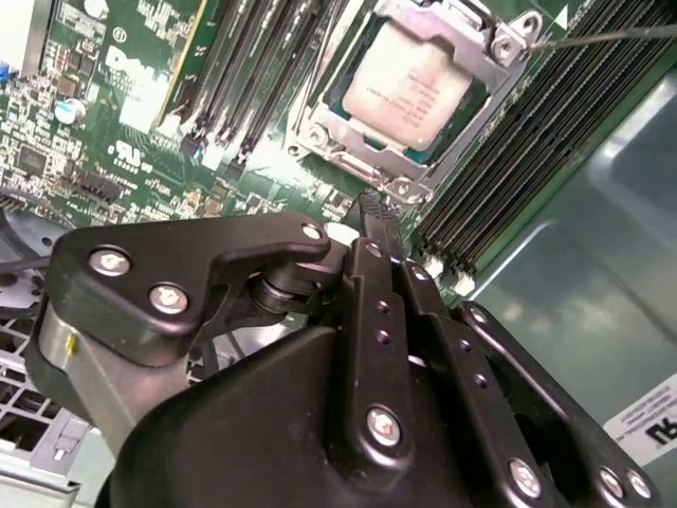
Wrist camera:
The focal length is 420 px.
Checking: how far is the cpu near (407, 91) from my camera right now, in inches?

6.7

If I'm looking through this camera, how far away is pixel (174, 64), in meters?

0.172

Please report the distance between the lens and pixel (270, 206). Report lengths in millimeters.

207

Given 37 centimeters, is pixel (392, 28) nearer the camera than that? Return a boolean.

true

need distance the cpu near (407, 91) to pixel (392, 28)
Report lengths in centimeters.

2.4

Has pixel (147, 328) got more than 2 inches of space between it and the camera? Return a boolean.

true

